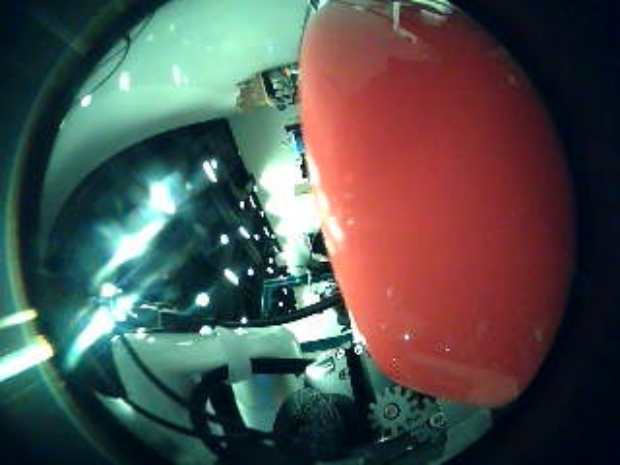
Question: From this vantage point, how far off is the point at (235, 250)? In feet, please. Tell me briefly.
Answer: The point at (235, 250) appears at a camera distance of 13.2 feet.

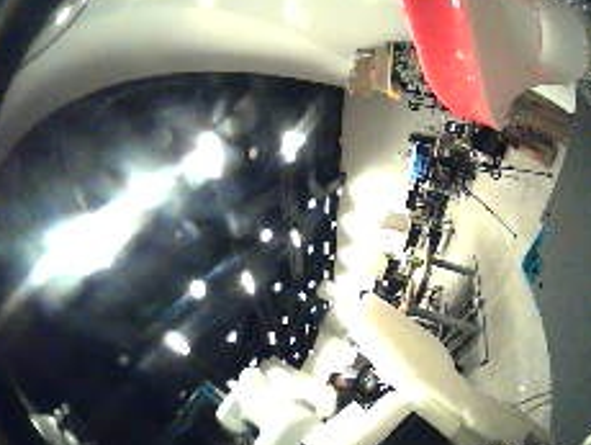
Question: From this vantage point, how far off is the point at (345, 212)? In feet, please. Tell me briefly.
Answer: The point at (345, 212) appears at a camera distance of 18.3 feet.

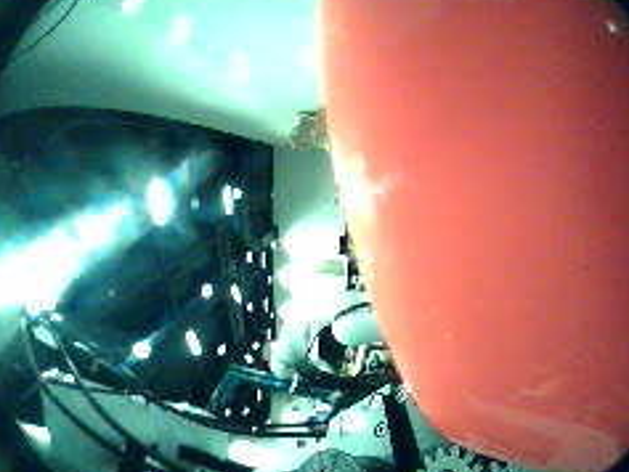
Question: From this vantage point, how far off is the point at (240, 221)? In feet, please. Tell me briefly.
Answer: The point at (240, 221) appears at a camera distance of 15.1 feet.

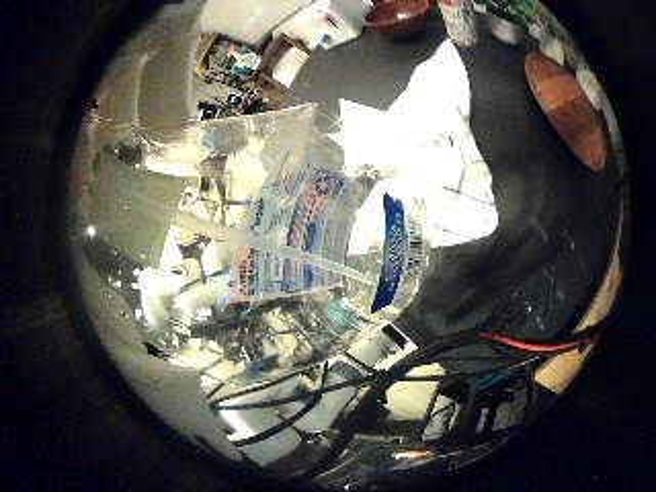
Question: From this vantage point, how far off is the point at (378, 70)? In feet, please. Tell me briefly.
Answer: The point at (378, 70) appears at a camera distance of 1.0 feet.

